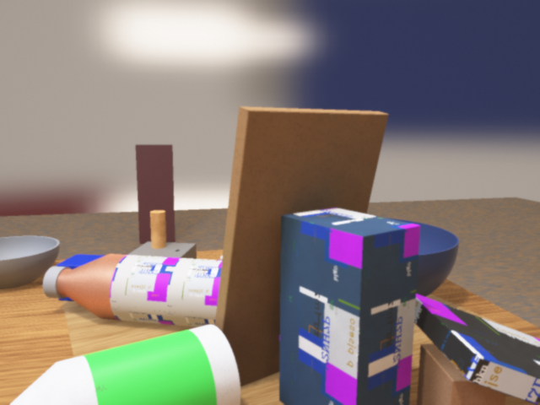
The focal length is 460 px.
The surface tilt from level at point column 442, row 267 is 80 deg.
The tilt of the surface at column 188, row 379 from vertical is 34 deg.
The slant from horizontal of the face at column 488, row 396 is 90 deg.
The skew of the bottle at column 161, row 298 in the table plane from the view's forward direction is 80 deg.
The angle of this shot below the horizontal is 9 deg.
